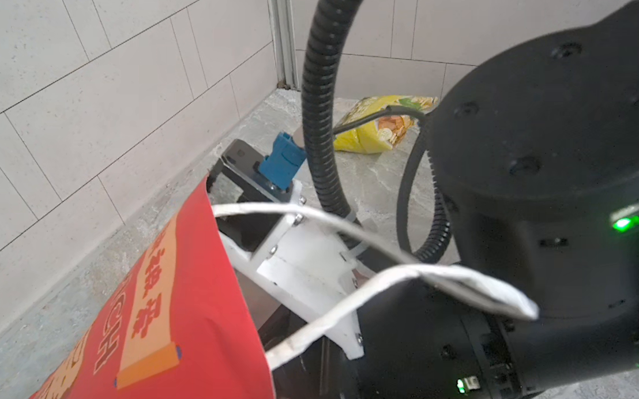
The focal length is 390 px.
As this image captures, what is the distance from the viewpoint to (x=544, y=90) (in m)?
0.12

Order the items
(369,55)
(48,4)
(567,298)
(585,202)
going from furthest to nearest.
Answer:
(369,55) > (48,4) > (567,298) > (585,202)

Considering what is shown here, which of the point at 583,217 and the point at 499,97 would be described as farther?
the point at 499,97

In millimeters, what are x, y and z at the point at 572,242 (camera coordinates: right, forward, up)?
(64, 108, -11)

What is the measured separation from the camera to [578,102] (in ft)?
0.37

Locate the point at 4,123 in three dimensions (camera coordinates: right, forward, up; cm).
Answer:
(-35.8, 40.6, 8.2)

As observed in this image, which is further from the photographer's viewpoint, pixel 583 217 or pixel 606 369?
pixel 606 369

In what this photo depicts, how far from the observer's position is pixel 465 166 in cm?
11.4

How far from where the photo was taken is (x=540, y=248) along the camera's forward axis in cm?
11.1

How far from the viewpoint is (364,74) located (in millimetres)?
839

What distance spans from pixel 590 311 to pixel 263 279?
0.11 meters

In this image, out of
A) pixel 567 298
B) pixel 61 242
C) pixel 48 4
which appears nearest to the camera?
pixel 567 298

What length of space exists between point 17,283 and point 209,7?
0.48 m

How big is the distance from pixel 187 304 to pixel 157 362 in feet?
0.07

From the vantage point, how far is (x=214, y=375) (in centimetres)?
9.3

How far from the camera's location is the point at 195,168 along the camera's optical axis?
2.078ft

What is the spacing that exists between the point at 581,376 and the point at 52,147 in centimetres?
54.8

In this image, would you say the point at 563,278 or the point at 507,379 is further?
the point at 507,379

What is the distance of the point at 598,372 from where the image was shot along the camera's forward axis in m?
0.15

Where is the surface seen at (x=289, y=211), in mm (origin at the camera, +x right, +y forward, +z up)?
(-13, 159, -6)

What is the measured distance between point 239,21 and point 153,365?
2.315 feet

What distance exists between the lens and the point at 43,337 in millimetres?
403

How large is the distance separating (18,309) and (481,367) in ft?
1.79
